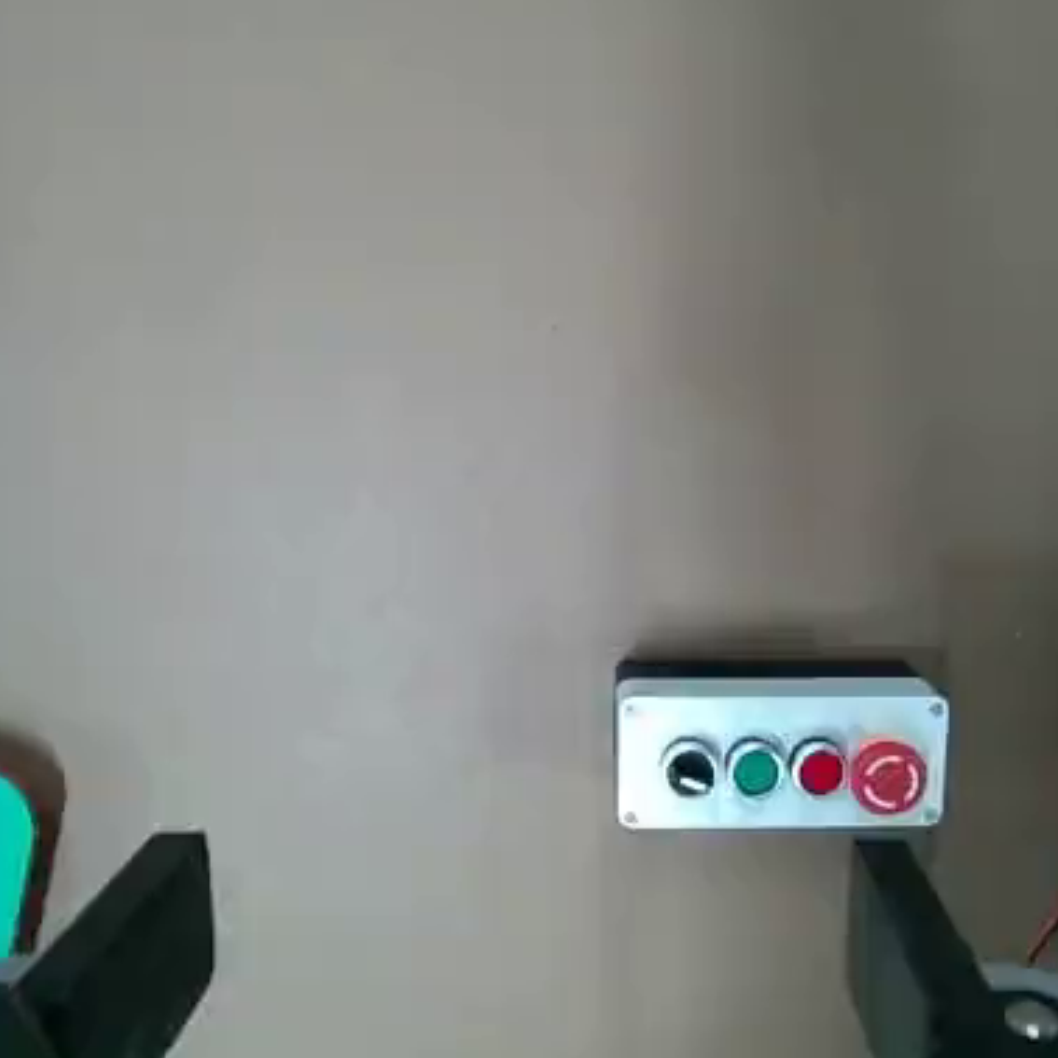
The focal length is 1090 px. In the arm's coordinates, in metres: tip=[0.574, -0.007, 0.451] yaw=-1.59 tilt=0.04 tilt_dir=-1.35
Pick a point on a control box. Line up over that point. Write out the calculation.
Control box: pixel (779, 765)
Spot straight below the gripper: (564, 497)
Error right in the image ≈ 0.108 m
Error up in the image ≈ -0.130 m
Image right, in the arm's axes = (cos(yaw), sin(yaw)) = (cos(-1.59), sin(-1.59)) = (-0.019, -1.000)
Image up, in the arm's axes = (-sin(yaw), cos(yaw)) = (1.000, -0.019)
Move = error right * image right + error up * image up = 0.108 * (-0.019, -1.000) + (-0.130) * (1.000, -0.019) = (-0.132, -0.106) m
New position = tip + move = (0.574, -0.007) + (-0.132, -0.106) = (0.442, -0.113) m
Length of the move = sqrt((-0.132)^2 + (-0.106)^2) = 0.169 m
Lined up before moving (within 0.02 m)? 0.169 >= 0.02, so no
